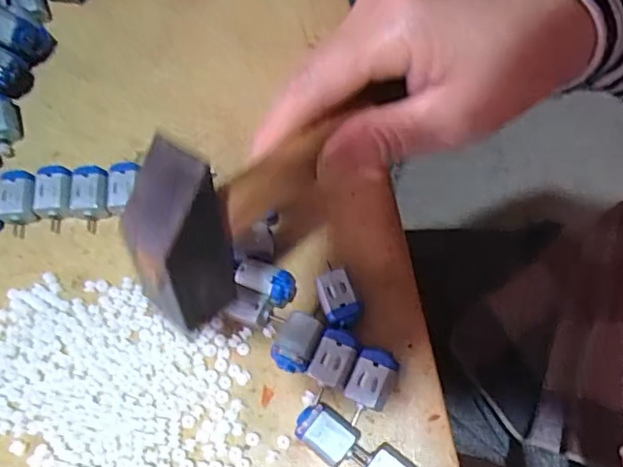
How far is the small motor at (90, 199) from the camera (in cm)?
32.4
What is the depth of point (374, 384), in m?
0.268
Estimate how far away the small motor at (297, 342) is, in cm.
28.7
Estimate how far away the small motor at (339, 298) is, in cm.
29.3
